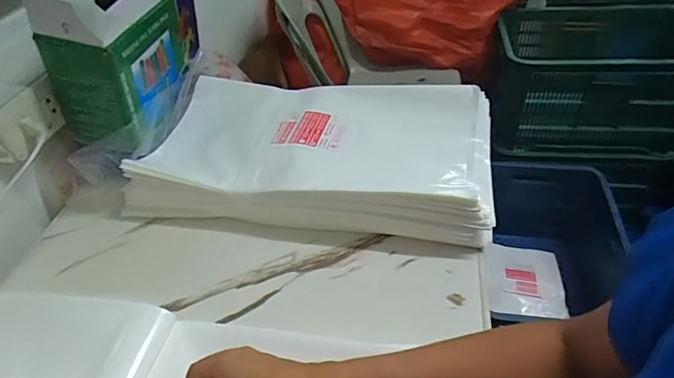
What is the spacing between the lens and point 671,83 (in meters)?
1.041

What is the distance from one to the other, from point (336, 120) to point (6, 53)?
0.450 meters

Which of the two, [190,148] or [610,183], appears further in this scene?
[610,183]

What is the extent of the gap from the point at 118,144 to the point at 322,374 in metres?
0.462

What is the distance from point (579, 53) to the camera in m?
1.353

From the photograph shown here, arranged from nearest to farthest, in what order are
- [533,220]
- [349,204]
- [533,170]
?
[349,204]
[533,170]
[533,220]

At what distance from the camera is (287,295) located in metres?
0.511

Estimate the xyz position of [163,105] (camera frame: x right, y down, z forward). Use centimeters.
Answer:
(-26.9, -12.9, 68.2)

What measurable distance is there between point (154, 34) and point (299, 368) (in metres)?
0.514

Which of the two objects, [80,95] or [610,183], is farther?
[610,183]

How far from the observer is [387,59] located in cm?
136.9

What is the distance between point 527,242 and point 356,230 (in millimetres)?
1055

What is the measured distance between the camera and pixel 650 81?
104.7 centimetres

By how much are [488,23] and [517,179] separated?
18.43 inches

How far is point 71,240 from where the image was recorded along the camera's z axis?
608 millimetres

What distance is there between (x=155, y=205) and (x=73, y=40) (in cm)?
22.3

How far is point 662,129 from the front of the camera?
44.86 inches

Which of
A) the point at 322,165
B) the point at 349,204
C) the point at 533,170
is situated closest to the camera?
the point at 349,204

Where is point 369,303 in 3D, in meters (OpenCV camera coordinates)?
(0.037, 0.131, 0.500)

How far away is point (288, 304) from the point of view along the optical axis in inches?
19.63

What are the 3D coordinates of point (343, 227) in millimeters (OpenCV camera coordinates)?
(8, 49, 560)

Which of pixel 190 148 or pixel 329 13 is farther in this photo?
pixel 329 13

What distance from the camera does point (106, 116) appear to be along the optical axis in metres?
0.601
